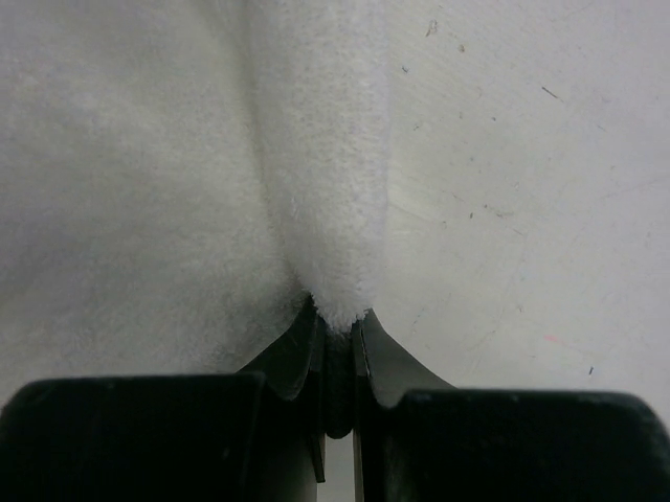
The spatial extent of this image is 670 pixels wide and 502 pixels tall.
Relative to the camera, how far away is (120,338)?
0.143 meters

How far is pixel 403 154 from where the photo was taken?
0.543ft

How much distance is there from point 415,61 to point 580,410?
157 mm

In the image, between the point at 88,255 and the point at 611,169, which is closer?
the point at 88,255

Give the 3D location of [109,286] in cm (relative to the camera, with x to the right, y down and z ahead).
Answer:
(-7.7, 0.9, 13.5)

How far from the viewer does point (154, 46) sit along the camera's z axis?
0.132 m

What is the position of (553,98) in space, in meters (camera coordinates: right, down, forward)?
(0.094, -0.071, 0.183)

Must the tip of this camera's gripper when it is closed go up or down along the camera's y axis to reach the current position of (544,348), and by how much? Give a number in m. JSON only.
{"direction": "down", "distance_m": 0.027}

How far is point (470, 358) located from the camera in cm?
18.9

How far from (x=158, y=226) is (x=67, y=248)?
0.027 metres

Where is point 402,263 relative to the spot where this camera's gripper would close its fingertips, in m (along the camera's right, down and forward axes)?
(0.026, -0.016, 0.023)

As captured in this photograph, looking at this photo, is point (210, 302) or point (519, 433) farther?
point (210, 302)

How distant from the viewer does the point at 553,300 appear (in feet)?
0.656

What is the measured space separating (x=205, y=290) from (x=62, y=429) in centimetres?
12.0

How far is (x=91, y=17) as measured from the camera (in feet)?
0.406

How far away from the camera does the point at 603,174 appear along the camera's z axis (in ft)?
0.650

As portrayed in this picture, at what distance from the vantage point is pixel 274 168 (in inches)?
5.56

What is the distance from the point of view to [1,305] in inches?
4.83

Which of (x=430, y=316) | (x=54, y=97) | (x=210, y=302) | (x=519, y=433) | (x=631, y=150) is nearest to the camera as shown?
(x=519, y=433)

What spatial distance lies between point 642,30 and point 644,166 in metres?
0.064

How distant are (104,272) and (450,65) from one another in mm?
151

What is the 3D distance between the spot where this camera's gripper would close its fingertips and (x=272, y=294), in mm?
26

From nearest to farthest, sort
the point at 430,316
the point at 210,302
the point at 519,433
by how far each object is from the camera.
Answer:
the point at 519,433 < the point at 210,302 < the point at 430,316

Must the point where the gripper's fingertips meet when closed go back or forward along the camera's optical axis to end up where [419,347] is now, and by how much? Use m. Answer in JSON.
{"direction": "forward", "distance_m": 0.031}

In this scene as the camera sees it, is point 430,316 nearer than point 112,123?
No

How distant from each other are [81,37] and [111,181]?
0.142 ft

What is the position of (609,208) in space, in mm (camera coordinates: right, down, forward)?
(132, -24, 203)
